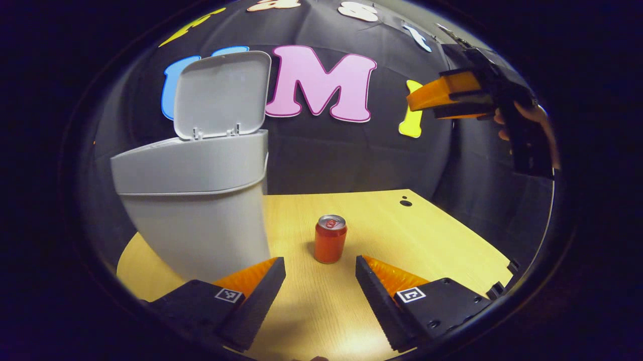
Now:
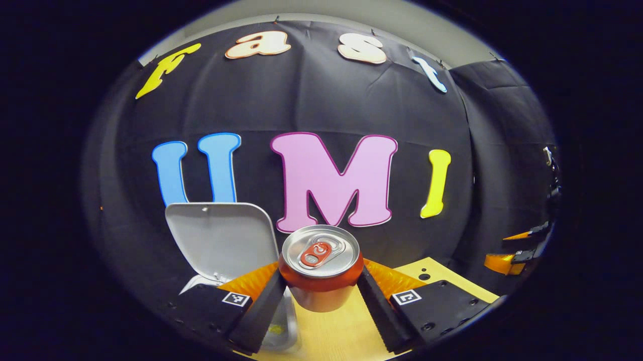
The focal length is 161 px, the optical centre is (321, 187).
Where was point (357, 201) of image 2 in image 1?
[339, 96]
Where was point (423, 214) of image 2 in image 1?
[401, 130]
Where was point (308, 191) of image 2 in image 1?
[297, 81]
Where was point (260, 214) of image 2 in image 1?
[266, 59]
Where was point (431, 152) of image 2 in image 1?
[408, 81]
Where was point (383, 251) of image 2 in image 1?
[362, 162]
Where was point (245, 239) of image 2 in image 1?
[244, 79]
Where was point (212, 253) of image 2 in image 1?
[207, 99]
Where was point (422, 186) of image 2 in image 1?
[400, 105]
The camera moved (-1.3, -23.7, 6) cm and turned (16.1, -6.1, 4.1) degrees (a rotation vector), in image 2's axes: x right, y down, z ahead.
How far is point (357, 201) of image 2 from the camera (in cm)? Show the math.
In image 1: (339, 96)
Lens distortion: too large to triangulate
Estimated depth ~ 45.3 cm
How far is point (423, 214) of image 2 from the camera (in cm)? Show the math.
In image 1: (401, 130)
Lens distortion: too large to triangulate
Estimated depth ~ 52.4 cm
